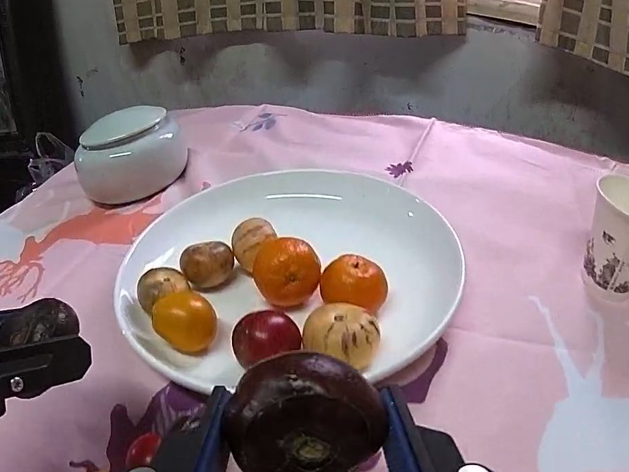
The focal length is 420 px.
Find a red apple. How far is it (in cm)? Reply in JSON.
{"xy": [259, 336], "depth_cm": 23.3}
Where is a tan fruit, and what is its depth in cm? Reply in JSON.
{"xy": [343, 333], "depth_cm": 23.1}
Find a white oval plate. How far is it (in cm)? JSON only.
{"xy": [343, 212], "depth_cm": 36.9}
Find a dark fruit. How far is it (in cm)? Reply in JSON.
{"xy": [305, 416], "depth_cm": 9.8}
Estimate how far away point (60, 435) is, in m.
0.23
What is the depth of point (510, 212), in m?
0.36
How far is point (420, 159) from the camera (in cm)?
43.9
